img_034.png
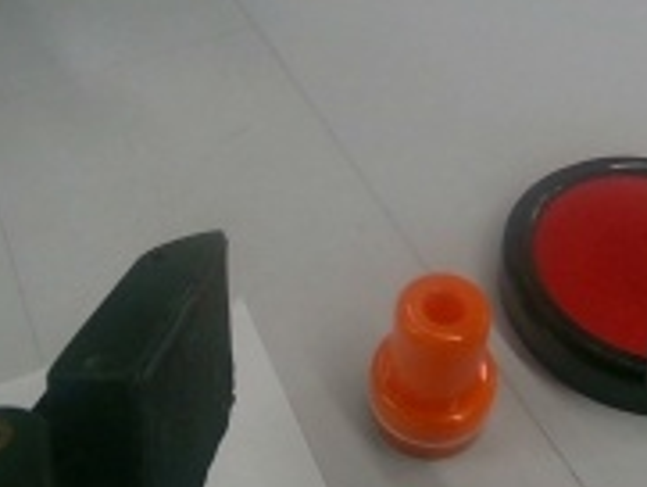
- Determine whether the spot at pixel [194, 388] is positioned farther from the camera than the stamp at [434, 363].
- nope
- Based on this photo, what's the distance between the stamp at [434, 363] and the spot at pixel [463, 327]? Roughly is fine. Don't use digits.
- one centimetre
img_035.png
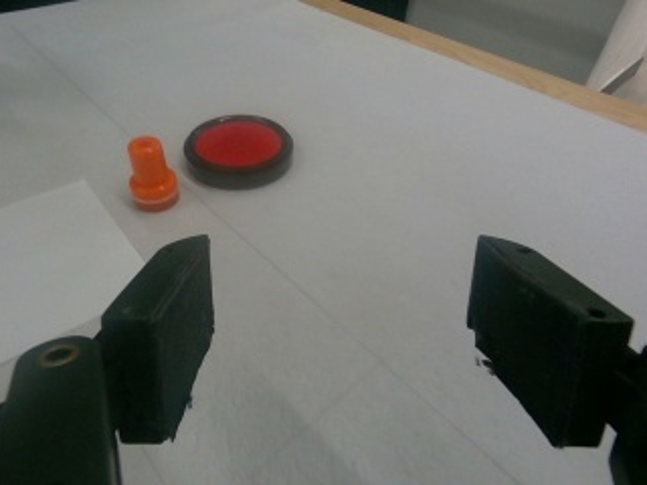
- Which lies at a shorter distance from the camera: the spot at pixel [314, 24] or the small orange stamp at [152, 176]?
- the small orange stamp at [152, 176]
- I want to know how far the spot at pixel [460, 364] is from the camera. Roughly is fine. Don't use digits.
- nineteen centimetres
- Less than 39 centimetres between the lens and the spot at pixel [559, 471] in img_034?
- yep
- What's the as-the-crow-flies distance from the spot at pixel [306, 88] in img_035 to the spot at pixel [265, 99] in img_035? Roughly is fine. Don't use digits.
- four centimetres
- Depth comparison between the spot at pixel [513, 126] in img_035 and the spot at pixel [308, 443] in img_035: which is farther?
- the spot at pixel [513, 126] in img_035
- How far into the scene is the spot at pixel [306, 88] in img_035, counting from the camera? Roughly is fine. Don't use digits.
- thirty-six centimetres
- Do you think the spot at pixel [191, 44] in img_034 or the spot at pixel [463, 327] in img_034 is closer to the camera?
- the spot at pixel [463, 327] in img_034
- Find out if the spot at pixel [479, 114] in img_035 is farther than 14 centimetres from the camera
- yep
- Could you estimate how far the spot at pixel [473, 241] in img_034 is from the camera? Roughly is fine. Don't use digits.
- twenty centimetres
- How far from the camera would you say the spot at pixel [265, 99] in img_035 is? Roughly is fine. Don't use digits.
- thirty-five centimetres
